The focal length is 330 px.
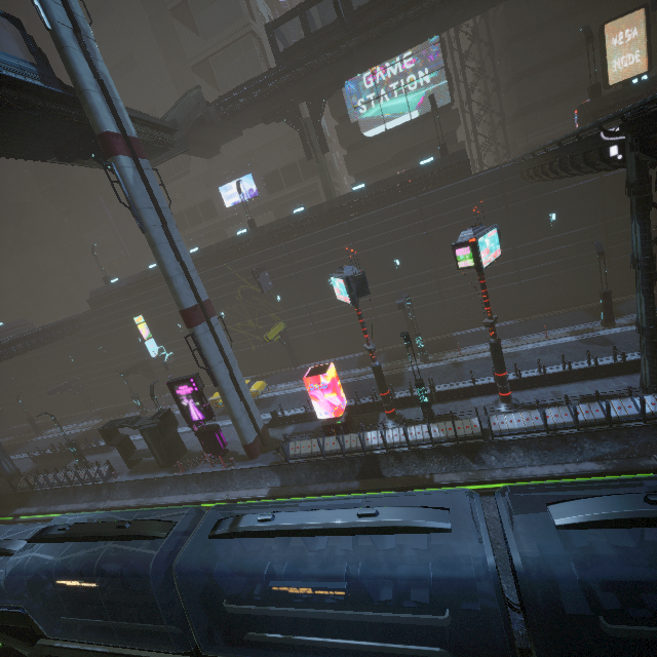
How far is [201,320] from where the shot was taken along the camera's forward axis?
18.6 metres

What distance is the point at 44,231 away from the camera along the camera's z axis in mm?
51906

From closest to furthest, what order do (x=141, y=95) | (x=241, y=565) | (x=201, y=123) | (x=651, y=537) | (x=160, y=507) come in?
(x=241, y=565) → (x=651, y=537) → (x=160, y=507) → (x=201, y=123) → (x=141, y=95)

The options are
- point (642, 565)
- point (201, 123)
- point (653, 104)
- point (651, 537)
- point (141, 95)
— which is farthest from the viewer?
point (141, 95)

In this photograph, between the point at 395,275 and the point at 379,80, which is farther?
the point at 379,80

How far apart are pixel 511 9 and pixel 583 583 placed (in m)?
41.3

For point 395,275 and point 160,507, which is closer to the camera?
point 160,507

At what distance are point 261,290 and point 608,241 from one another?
27.0 m

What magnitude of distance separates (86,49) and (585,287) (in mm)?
34412

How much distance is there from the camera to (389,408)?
63.1ft

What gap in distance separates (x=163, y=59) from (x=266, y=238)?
101ft

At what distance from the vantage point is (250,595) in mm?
8797

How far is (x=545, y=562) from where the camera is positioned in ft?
24.3

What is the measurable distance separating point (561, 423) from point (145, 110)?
184 feet

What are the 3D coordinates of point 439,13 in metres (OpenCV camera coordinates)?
(7.92, -22.37, 23.36)

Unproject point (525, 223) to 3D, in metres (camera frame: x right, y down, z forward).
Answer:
(14.96, -8.01, 25.00)

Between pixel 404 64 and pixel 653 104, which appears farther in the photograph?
pixel 404 64

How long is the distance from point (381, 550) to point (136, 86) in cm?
5710

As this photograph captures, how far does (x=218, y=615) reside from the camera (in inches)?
378

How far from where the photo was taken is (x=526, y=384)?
1839cm

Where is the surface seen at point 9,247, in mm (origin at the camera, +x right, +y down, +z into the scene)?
(-50820, -12848, 52375)

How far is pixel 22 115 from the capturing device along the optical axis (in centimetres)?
1397

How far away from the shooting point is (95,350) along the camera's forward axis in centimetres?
4009
